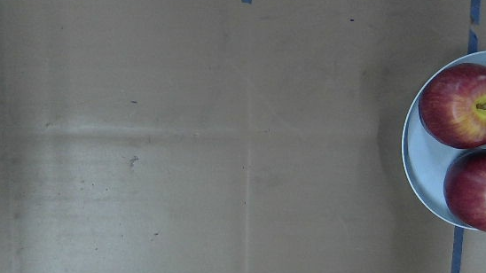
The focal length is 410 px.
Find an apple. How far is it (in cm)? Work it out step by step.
Position in the image: (467, 102)
Edge pixels: (452, 147), (479, 65)
Apparent size = sqrt((479 - 452)**2 + (147 - 65)**2) = 86 px
True size ~ 7.5 cm
Depth = focal length * true size / apparent size = 410 * 7.5 / 86 = 35.8 cm
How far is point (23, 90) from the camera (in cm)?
42.6
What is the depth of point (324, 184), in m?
0.440
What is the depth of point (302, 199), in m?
0.442
